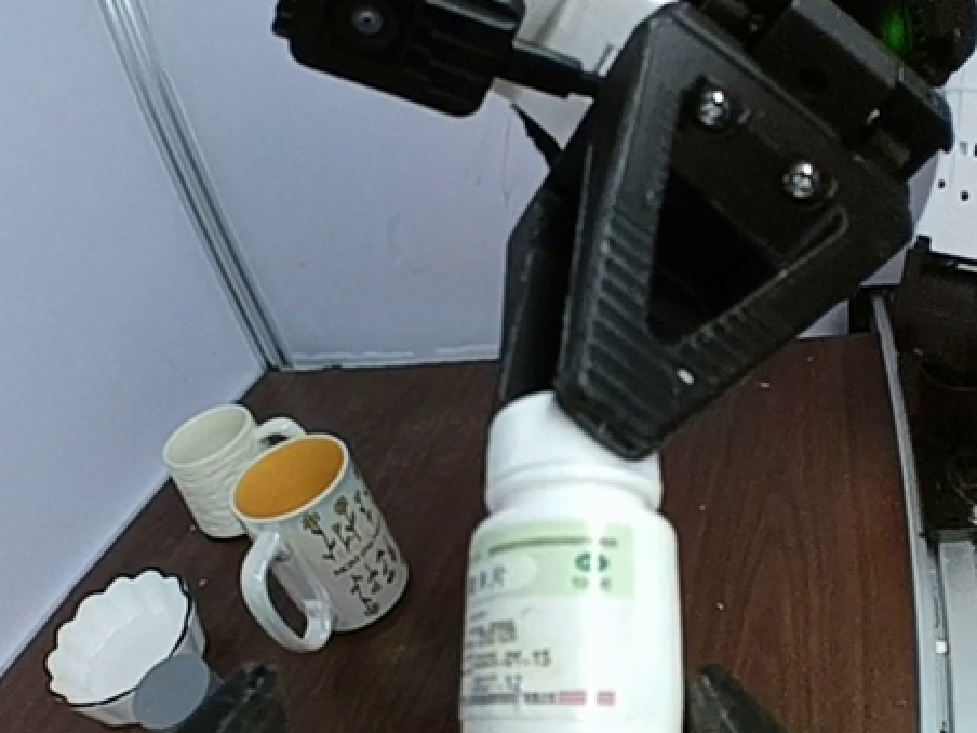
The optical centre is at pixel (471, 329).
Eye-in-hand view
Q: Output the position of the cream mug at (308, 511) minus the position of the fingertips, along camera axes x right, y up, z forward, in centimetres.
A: (-10.2, -5.8, 33.3)
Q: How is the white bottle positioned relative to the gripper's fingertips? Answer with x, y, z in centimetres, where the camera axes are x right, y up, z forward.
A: (1.1, 1.8, -1.2)
